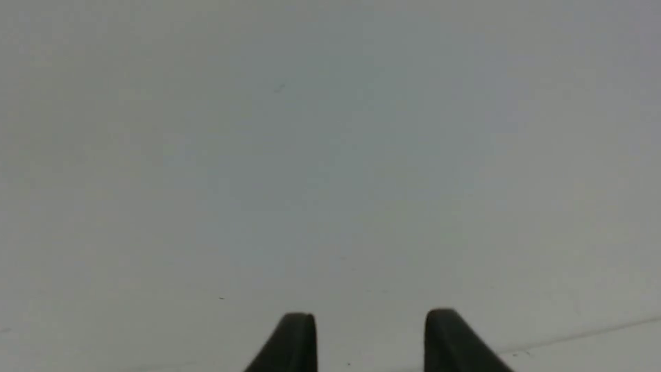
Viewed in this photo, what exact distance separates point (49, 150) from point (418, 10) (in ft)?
1.07

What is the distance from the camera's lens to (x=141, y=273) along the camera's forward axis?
1.784 feet

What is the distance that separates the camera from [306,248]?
57.6 cm

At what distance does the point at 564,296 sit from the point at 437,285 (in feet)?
0.46

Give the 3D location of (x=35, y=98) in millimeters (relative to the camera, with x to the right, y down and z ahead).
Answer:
(-229, -68, 492)

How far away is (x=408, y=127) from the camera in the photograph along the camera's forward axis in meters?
0.57

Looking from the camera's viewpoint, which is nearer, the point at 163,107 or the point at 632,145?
the point at 163,107

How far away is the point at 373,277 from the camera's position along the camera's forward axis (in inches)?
23.57

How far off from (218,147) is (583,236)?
37.6 cm

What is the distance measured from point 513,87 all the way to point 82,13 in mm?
374

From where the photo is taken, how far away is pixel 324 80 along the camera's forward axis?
542 millimetres

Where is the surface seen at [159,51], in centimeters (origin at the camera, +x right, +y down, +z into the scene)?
(-13.7, -10.7, 50.4)

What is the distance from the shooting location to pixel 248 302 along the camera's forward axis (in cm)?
57.3

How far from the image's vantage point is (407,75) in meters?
0.56

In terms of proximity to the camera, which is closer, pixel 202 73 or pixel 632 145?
pixel 202 73

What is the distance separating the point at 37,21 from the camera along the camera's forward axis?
1.568ft

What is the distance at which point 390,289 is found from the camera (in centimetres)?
60.5

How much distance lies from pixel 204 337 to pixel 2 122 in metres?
0.25

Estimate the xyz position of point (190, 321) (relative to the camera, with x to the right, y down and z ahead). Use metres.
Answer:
(-0.126, 0.122, 0.564)

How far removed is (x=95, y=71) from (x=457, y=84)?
30.9cm
